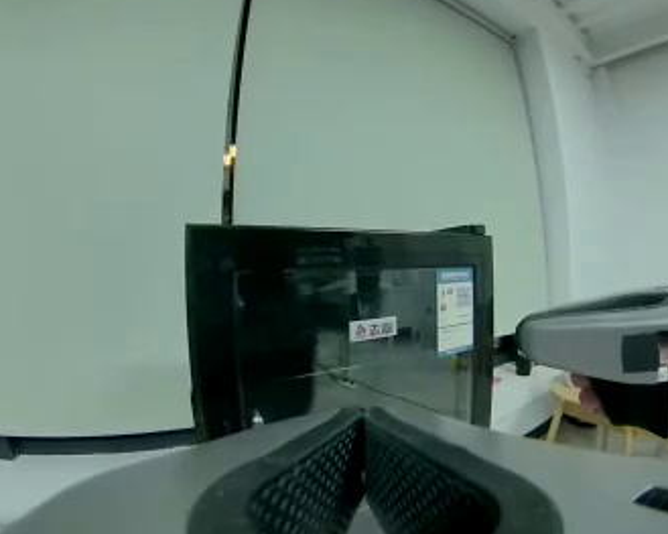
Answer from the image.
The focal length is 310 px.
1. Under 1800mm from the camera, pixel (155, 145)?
Yep.
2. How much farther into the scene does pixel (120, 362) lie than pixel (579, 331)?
The depth gap between pixel (579, 331) and the farther pixel (120, 362) is 675mm.
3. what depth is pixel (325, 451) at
From the viewpoint of this photo, pixel (325, 451) is 85mm away.
